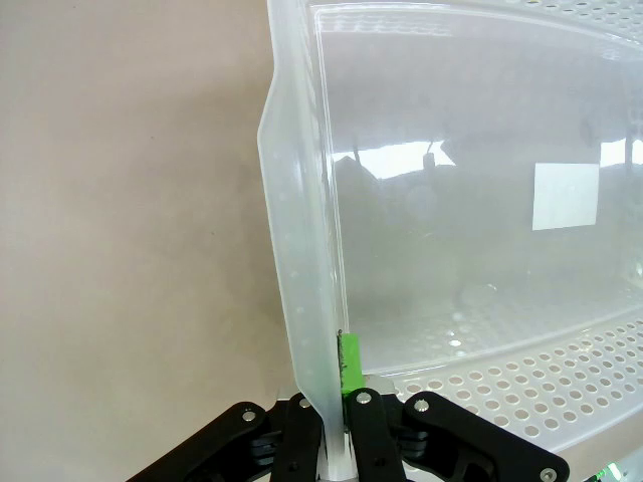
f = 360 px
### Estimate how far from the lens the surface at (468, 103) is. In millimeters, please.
Approx. 151 mm.

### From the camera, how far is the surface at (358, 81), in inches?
Approx. 5.8 in.

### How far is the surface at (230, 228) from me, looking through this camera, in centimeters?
Approx. 16.4 cm.

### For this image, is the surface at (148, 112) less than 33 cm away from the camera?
Yes.

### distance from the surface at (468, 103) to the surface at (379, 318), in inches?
Approx. 4.5 in.

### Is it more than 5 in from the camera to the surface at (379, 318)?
Yes.

